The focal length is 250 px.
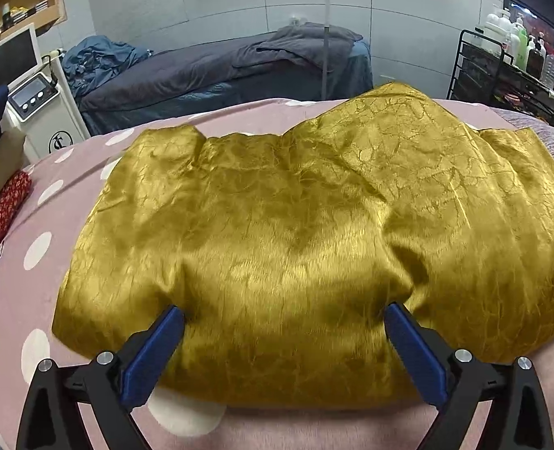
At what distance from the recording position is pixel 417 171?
0.134 m

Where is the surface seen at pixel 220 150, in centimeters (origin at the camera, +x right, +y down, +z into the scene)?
(-4.8, -6.3, 20.2)

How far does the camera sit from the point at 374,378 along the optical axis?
0.100m

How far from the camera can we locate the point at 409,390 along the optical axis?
96 millimetres

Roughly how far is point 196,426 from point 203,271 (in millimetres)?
123

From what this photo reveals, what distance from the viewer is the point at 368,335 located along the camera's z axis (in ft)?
0.339

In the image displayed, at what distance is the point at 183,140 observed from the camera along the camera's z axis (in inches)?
8.16

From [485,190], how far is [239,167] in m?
0.167

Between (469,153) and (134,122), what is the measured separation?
1.361 metres

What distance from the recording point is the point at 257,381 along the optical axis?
0.352 ft

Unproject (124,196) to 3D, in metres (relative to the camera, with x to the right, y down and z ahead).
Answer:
(-0.119, -0.022, 0.170)

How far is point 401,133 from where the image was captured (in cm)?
15.3

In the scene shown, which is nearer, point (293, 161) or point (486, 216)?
point (486, 216)

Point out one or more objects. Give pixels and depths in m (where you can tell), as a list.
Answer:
- screen [28,92]
- grey treatment bed [220,67]: 0.767 m
- large shiny gold crinkled garment [306,223]: 0.127 m
- pink polka-dot bedcover [286,439]: 0.121 m

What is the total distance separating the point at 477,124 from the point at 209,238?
1.689 ft

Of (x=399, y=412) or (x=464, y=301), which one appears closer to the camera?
(x=464, y=301)

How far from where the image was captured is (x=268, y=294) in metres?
0.107

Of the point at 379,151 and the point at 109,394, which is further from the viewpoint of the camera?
the point at 379,151
